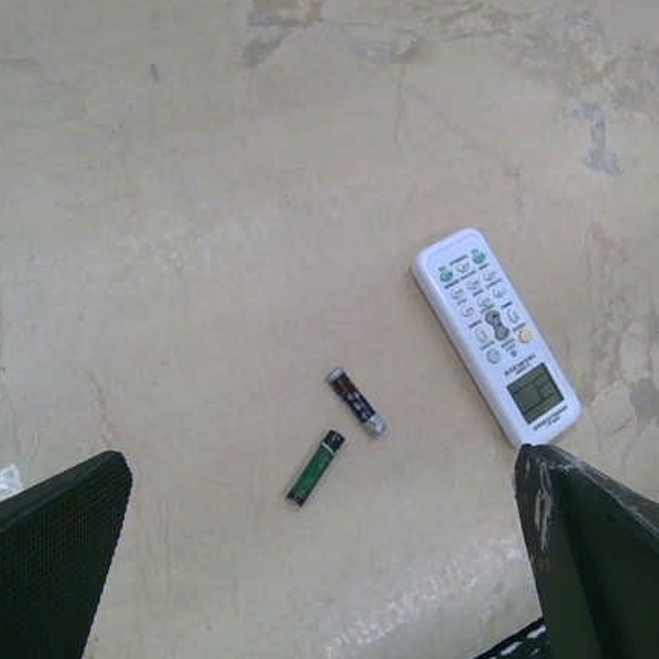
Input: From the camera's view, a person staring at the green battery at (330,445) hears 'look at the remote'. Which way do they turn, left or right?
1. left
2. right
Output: 2.
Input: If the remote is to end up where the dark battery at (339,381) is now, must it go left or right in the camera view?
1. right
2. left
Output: 2.
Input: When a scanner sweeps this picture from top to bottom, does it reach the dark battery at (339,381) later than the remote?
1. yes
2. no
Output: 1.
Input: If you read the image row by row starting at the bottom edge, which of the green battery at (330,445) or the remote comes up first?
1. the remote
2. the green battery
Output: 2.
